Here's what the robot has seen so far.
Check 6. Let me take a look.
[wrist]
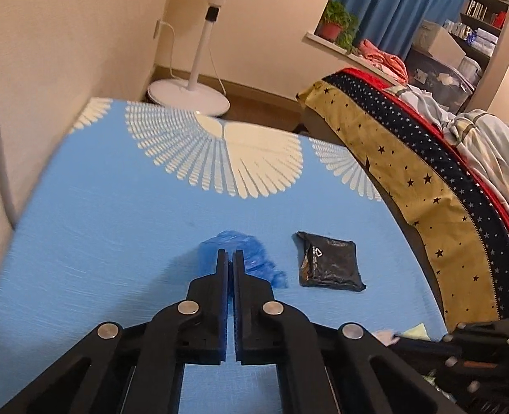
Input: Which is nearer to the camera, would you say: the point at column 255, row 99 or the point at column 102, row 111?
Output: Looking at the point at column 255, row 99 and the point at column 102, row 111, what sits nearer the lens is the point at column 102, row 111.
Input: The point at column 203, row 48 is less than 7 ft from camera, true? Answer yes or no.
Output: Yes
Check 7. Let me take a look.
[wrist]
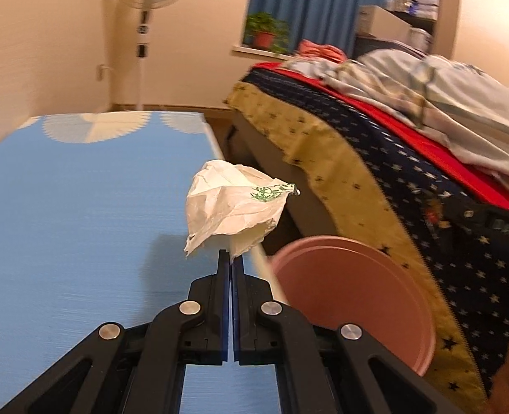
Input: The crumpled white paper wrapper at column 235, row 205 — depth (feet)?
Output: The distance from the camera to the crumpled white paper wrapper at column 235, row 205 is 0.5 ft.
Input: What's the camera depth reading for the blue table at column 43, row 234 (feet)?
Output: The blue table at column 43, row 234 lies at roughly 0.7 ft from the camera.
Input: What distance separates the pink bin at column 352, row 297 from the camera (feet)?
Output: The range from the camera to the pink bin at column 352, row 297 is 1.3 ft.
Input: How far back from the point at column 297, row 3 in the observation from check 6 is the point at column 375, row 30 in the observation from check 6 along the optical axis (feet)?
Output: The difference in camera distance, the point at column 375, row 30 in the observation from check 6 minus the point at column 297, row 3 in the observation from check 6, is 2.2 ft.
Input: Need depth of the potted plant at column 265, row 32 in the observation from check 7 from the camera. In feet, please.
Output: The potted plant at column 265, row 32 in the observation from check 7 sits 5.0 ft from the camera.
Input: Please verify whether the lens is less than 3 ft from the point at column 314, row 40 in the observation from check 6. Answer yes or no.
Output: No
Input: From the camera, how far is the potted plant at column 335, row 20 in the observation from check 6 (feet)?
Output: In camera coordinates, the potted plant at column 335, row 20 in the observation from check 6 has a depth of 4.2 ft.
